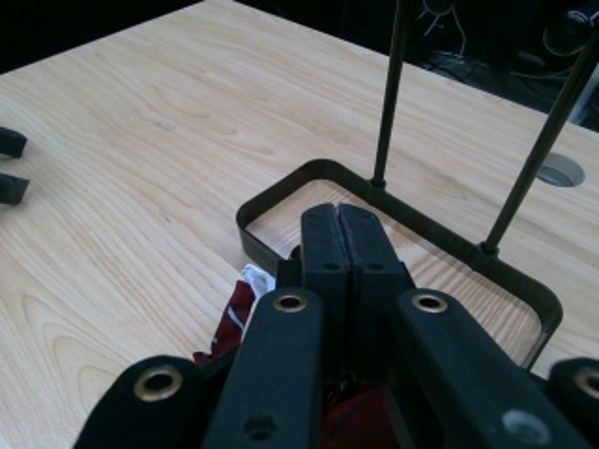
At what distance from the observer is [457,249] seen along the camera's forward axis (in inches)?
10.81

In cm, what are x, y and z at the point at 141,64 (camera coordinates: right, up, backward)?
(-19.1, 19.4, -49.2)

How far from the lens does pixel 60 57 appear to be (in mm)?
507

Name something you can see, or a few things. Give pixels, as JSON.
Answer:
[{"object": "cloth", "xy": [229, 318]}]

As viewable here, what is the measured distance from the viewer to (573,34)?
0.387ft

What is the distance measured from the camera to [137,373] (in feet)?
0.197

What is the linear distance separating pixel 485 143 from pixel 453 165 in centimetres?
5.1

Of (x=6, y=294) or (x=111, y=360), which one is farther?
(x=6, y=294)

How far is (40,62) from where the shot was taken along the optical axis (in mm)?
498

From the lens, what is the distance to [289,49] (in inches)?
20.38

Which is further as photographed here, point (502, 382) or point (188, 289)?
point (188, 289)

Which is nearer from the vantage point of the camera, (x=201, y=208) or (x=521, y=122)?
(x=201, y=208)

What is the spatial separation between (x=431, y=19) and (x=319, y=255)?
1863 mm

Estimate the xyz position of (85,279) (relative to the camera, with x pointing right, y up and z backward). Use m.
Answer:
(-0.149, -0.038, -0.283)

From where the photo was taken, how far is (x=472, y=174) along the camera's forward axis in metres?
0.354

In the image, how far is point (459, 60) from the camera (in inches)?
69.14

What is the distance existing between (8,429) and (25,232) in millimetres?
150

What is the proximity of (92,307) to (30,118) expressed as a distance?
0.262m
